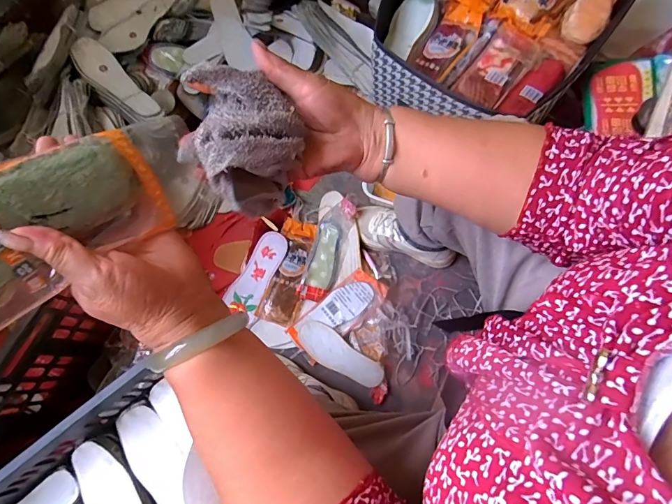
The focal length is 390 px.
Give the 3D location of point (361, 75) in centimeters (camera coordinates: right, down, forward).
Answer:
(5.2, -36.5, 81.6)

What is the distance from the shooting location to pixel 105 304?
24.1 cm

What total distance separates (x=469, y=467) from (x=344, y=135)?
0.845ft

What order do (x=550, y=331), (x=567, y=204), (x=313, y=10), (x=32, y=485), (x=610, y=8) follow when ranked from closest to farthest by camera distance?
(x=550, y=331)
(x=567, y=204)
(x=32, y=485)
(x=610, y=8)
(x=313, y=10)

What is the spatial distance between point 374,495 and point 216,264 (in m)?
0.66

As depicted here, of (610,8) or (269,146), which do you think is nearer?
(269,146)

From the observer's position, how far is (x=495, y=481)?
22.5cm

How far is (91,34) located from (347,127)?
0.85 meters

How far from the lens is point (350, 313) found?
31.76 inches

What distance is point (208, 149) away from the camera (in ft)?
0.90

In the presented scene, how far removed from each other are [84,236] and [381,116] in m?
0.24

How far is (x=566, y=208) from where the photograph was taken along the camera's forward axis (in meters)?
0.32

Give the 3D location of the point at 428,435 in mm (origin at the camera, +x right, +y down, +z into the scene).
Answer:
(94, 188, 407)

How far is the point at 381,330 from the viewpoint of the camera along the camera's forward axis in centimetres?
79.7

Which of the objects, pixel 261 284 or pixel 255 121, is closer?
pixel 255 121

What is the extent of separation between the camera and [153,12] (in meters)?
0.88

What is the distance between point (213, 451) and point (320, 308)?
0.56 meters

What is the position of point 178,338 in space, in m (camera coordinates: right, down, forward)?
(-0.106, 0.058, 0.263)

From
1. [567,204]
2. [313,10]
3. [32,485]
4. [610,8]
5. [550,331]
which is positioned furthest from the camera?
[313,10]

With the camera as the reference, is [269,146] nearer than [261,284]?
Yes

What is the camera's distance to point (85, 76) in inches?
30.25

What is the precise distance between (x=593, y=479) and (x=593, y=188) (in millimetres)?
209

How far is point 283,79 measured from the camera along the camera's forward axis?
310 millimetres
